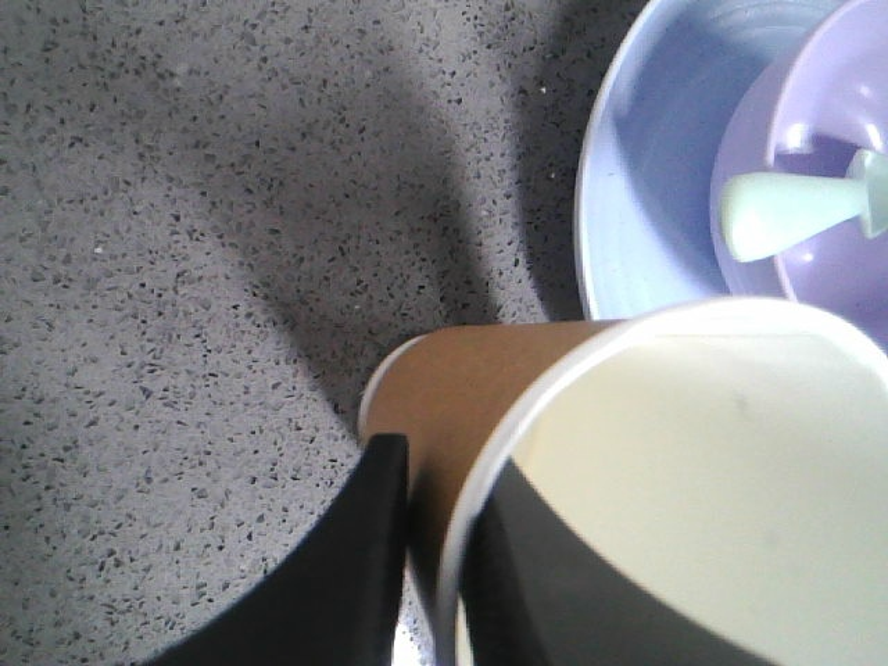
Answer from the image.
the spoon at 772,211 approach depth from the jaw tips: 6.2 centimetres
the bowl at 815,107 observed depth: 25.6 centimetres
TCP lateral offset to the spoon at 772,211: 8.3 centimetres right
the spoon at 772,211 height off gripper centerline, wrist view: 3.0 centimetres up
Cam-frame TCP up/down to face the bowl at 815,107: up
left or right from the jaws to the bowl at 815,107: right
